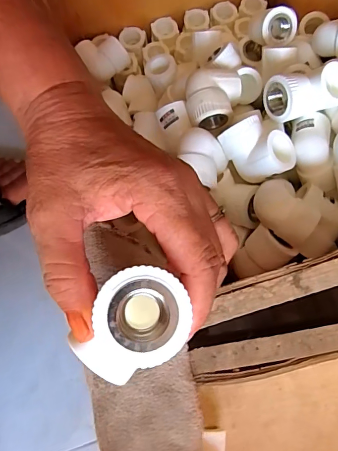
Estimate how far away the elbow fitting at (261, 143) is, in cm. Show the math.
Opposite edges: (243, 117), (277, 176)
Real size ≈ 6.0 cm
Size in the image = √((277 - 243)² + (176 - 117)²) = 68 px
Focal length ≈ 390 px
Depth = focal length · real size / size in the image = 390 · 6.0 / 68 = 34.4 cm
